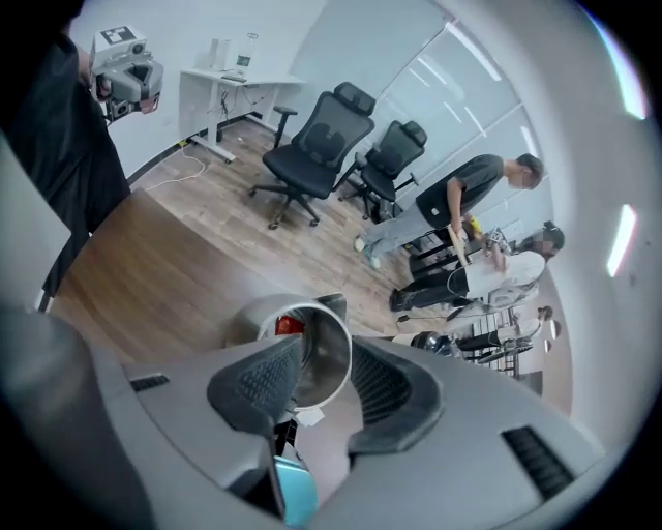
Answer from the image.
Input: Which has the lower depth value, the spot at pixel (335, 276) or the spot at pixel (192, 319)?
Output: the spot at pixel (192, 319)
Input: What distance separates the spot at pixel (304, 272) from the camera in metres?
Output: 1.27 metres
Input: Say the depth of the spot at pixel (424, 246). Answer in metres.
Output: 2.48 metres
